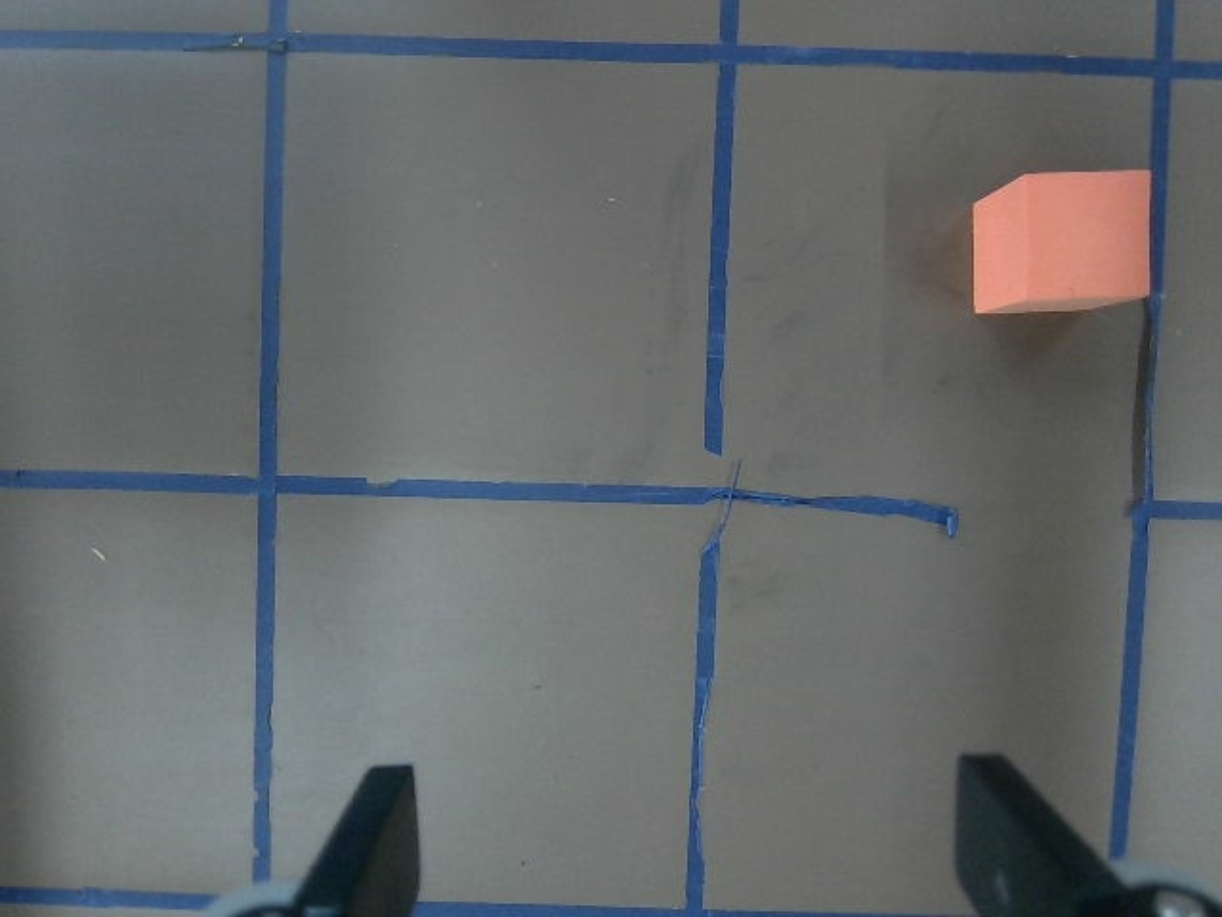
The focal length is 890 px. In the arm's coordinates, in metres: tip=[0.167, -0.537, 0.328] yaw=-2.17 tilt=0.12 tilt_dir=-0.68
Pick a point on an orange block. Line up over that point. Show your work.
Orange block: pixel (1058, 237)
Going straight down, the gripper lands at: (637, 574)
Error right in the picture ≈ 0.205 m
Error up in the picture ≈ 0.165 m
Picture right, in the arm's axes = (cos(yaw), sin(yaw)) = (cos(-2.17), sin(-2.17)) = (-0.564, -0.826)
Picture up, in the arm's axes = (-sin(yaw), cos(yaw)) = (0.826, -0.564)
Move = error right × picture right + error up × picture up = 0.205 × (-0.564, -0.826) + 0.165 × (0.826, -0.564) = (0.021, -0.262) m
Goal = tip + move = (0.167, -0.537) + (0.021, -0.262) = (0.188, -0.799) m
Distance to move = √(0.021² + (-0.262)²) = 0.263 m
Lined up to begin with (within 0.02 m)? 0.263 ≥ 0.02, so no
